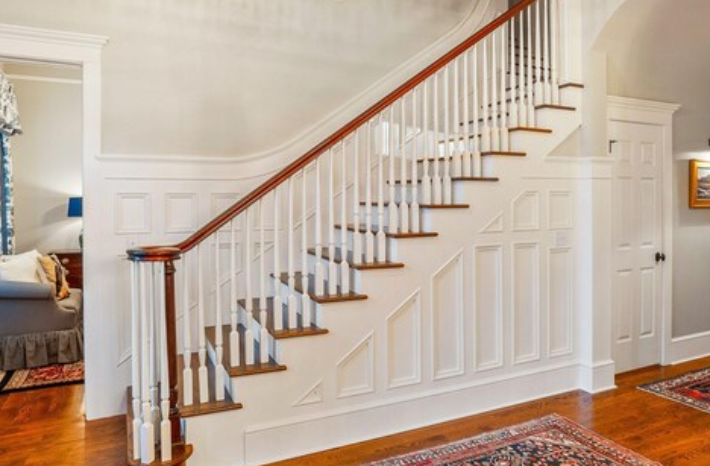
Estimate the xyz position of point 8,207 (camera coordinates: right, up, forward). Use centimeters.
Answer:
(-405, 32, 626)

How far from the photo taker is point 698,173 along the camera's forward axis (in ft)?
14.1

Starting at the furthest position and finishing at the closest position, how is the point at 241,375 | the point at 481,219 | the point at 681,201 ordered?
the point at 681,201, the point at 481,219, the point at 241,375

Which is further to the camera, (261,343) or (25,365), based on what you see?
(25,365)

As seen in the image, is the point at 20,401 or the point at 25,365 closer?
the point at 20,401

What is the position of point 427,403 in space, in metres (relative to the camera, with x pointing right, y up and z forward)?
(0.48, -1.11, 3.31)

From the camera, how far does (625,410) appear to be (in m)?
3.37

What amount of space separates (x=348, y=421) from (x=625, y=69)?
3.40 meters

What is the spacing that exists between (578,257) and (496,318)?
0.88m

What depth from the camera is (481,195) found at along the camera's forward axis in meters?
3.42

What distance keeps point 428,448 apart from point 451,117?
2789 millimetres

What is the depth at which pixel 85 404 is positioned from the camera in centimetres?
355

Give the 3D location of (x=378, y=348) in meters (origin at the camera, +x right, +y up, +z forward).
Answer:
(0.16, -0.71, 3.16)

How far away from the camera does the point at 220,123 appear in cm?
378

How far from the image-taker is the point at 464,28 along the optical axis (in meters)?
4.64

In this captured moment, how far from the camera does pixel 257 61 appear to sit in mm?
3856

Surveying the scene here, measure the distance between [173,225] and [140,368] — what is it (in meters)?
1.29

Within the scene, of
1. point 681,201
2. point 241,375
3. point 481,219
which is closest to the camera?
point 241,375

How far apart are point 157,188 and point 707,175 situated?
184 inches

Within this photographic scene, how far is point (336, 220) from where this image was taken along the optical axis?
4.13m

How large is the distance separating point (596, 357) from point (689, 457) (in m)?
1.08

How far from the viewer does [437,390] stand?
3346 millimetres
